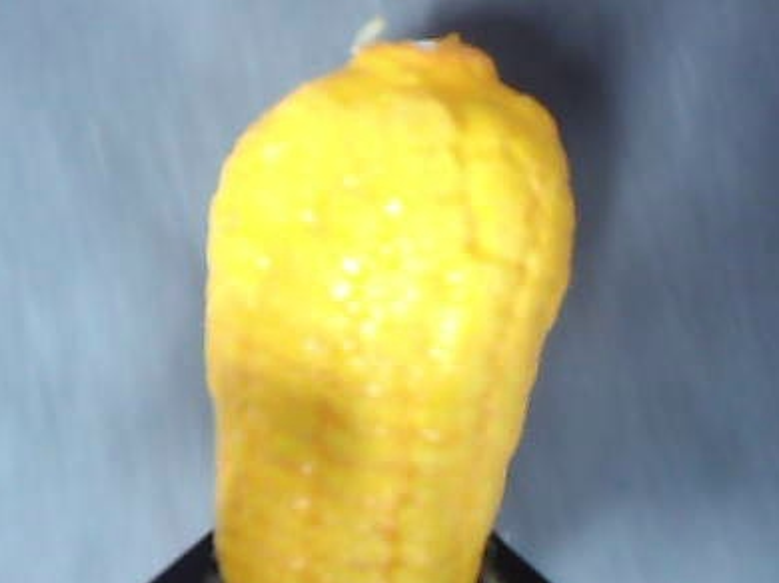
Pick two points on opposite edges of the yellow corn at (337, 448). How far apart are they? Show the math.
Actual size: about 3.5 cm
Endpoints: (218, 448), (514, 448)
Apparent size = 514 - 218 = 296 px
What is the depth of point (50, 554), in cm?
15.8
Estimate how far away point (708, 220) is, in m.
0.130
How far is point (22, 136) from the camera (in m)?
0.132
